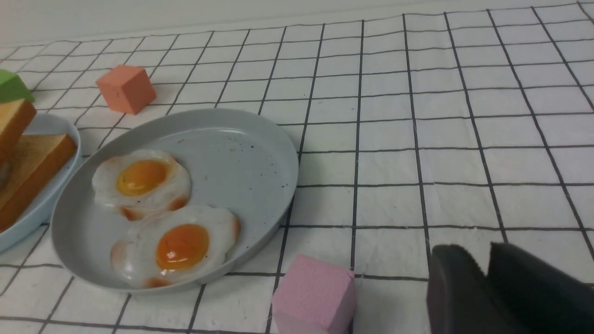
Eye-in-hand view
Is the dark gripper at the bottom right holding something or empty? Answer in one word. Empty
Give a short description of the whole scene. A white surface marked with a grid of dark lines holds a grey plate of fried eggs, with part of another plate carrying toasted bread at the left edge. A pink block, an orange-red block and a green block sit around the plates. Part of a dark gripper shows at the bottom right.
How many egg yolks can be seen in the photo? There are two egg yolks.
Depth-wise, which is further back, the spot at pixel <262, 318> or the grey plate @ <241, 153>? grey plate @ <241, 153>
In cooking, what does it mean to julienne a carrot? Cut it into thin matchstick strips
